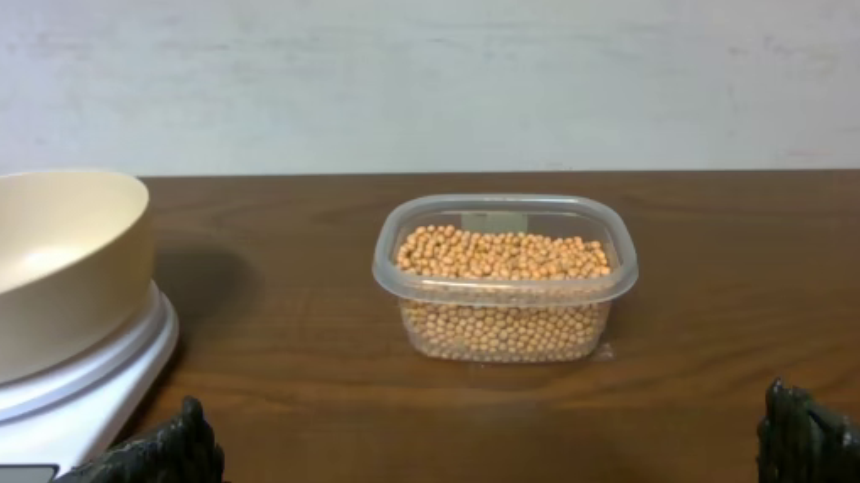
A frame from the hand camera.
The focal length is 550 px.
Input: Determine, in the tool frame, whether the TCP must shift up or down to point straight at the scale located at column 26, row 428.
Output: down
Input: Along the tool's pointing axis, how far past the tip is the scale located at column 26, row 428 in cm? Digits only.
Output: 14.4
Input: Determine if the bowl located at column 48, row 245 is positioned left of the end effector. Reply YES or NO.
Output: YES
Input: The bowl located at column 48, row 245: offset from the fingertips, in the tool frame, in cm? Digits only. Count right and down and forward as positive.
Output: [-29.1, 7.4, 26.3]
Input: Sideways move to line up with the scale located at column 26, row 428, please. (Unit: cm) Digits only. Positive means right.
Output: -23.3
